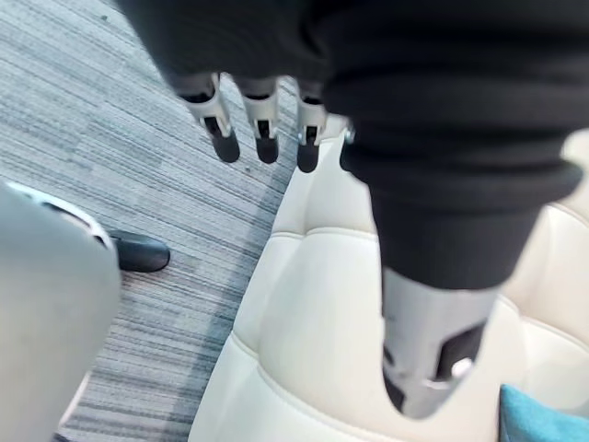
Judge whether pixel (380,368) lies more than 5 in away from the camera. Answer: yes
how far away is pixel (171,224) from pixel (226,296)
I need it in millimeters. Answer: 177 mm
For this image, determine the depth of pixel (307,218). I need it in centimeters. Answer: 43.4 cm
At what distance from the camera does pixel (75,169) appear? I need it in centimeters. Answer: 48.6 cm
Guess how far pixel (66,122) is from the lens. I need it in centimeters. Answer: 48.8 cm
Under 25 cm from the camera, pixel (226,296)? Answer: no
